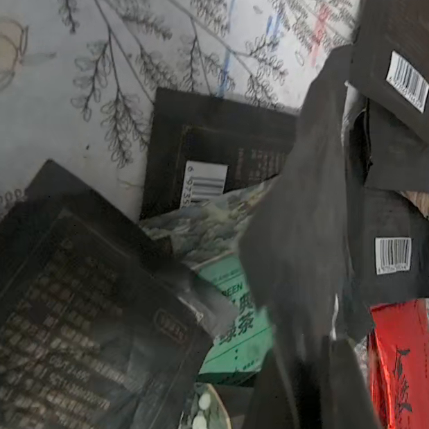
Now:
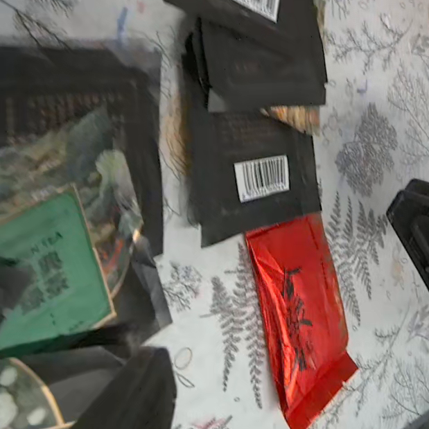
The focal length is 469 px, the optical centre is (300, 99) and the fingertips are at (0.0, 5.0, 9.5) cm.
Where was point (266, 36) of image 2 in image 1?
[415, 125]
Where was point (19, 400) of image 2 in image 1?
[210, 426]
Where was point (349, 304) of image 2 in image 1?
out of view
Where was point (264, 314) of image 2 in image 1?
[377, 388]
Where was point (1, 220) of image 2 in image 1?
[225, 255]
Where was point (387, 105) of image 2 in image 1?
out of view
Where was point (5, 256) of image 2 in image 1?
[222, 289]
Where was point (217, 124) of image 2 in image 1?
[368, 198]
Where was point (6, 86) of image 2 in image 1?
[241, 138]
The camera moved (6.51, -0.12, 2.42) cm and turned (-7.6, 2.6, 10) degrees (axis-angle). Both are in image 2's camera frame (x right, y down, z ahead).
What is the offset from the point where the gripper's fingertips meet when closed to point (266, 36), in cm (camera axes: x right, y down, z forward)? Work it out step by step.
In image 1: (415, 125)
Lens distortion: small
With the camera's turn undone = (415, 125) rotated by (7.6, -2.6, -10) degrees = (391, 45)
Disparity in x = 391 - 266 = 125 px
Pixels from centre = 391 - 300 = 91 px
Depth = (focal length * move right - pixels from centre * move ahead) / disparity = (469 * 6.51 - 91 * 2.42) / 125 = (3053.19 - 220.22) / 125 = 2832.97 / 125 = 22.7 cm
Right of the camera = (x - centre x) * depth / focal length = (266 - 300) * 22.7 / 469 = -1.6 cm
Down from the camera = (y - centre y) * depth / focal length = (36 - 99) * 22.7 / 469 = -3.0 cm
Offset = (right, down, depth) - fingertips = (-1.6, -3.0, 22.7) - (0.0, 5.0, 9.5) = (-1.6, -8.0, 13.2) cm
Would the fingertips close on that exact spot? no
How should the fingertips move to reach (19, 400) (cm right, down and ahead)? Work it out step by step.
In image 1: (210, 426)
Lens distortion: small
With the camera's turn undone = (210, 426) rotated by (7.6, -2.6, -10) degrees = (245, 354)
Disparity in x = 245 - 19 = 226 px
Pixels from centre = 245 - 300 = -55 px
Depth = (focal length * move right - pixels from centre * move ahead) / disparity = (469 * 6.51 - (-55) * 2.42) / 226 = (3053.19 - (-133.1)) / 226 = 3186.29 / 226 = 14.1 cm
Right of the camera: about -8.5 cm
Down from the camera: about 8.5 cm
Offset = (right, down, depth) - fingertips = (-8.5, 8.5, 14.1) - (0.0, 5.0, 9.5) = (-8.5, 3.5, 4.6) cm
Would the fingertips close on that exact spot? no
